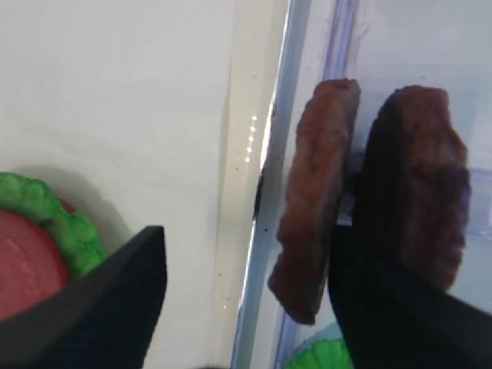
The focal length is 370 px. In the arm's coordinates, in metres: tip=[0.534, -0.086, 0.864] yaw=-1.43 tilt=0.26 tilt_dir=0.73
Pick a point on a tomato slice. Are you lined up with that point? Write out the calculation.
Tomato slice: pixel (33, 270)
Where the gripper would land: (267, 196)
Error right in the picture ~ -0.112 m
Error up in the picture ~ -0.035 m
Picture right, in the arm's axes = (cos(yaw), sin(yaw)) = (cos(-1.43), sin(-1.43)) = (0.140, -0.990)
Picture up, in the arm's axes = (-sin(yaw), cos(yaw)) = (0.990, 0.140)
Move = error right * picture right + error up * picture up = -0.112 * (0.140, -0.990) + (-0.035) * (0.990, 0.140) = (-0.050, 0.106) m
New position = tip + move = (0.534, -0.086) + (-0.050, 0.106) = (0.484, 0.020) m
Distance to move = sqrt((-0.050)**2 + 0.106**2) = 0.117 m
Lined up (within 0.02 m)? 0.117 >= 0.02, so no
